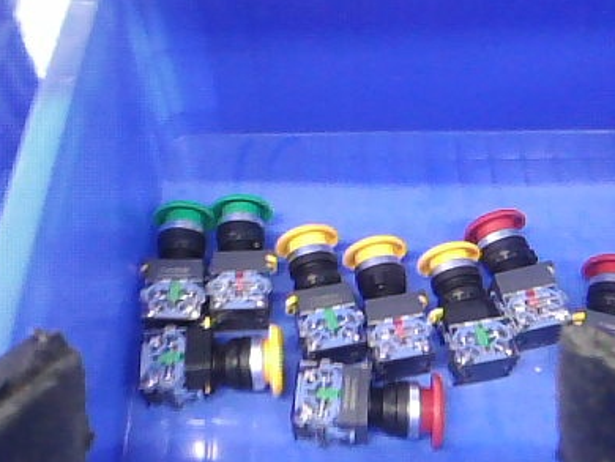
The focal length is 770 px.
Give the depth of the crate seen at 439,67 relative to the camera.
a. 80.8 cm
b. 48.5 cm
b
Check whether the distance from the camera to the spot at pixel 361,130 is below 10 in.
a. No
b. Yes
a
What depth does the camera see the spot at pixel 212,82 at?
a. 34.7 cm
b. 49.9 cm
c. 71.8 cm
b
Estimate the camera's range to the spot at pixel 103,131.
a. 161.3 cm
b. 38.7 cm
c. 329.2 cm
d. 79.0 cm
b
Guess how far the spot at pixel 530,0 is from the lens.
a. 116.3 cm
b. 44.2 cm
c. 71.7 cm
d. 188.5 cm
b
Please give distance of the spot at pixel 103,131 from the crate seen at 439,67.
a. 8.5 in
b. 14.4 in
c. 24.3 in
a
